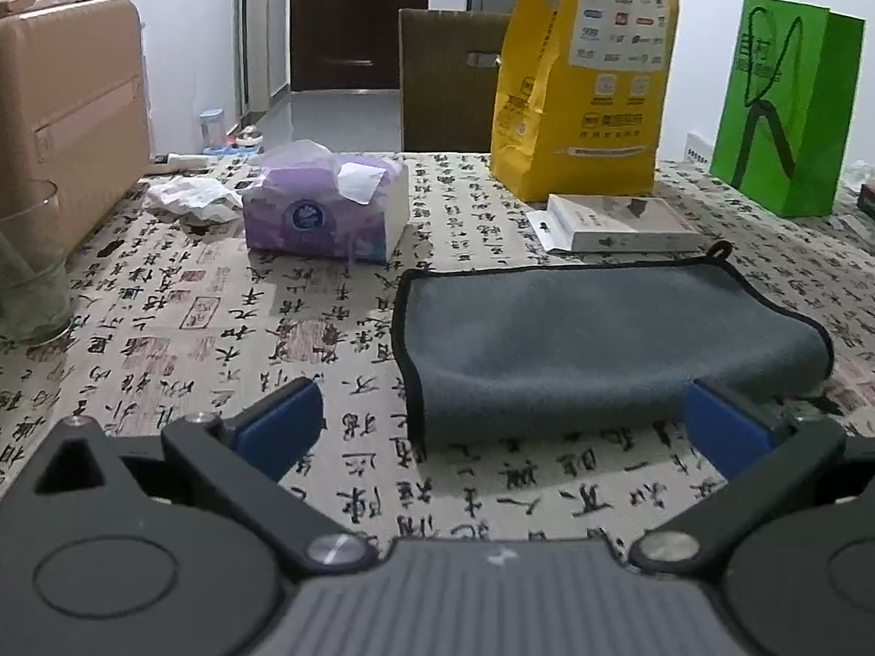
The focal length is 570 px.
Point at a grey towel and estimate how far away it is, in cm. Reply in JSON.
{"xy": [560, 349], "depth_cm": 35.5}
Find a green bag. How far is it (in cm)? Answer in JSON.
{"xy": [784, 122], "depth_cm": 64.1}
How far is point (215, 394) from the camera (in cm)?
30.9
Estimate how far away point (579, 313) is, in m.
0.399
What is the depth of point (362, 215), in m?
0.451
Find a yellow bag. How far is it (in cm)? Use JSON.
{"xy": [585, 53], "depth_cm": 54.5}
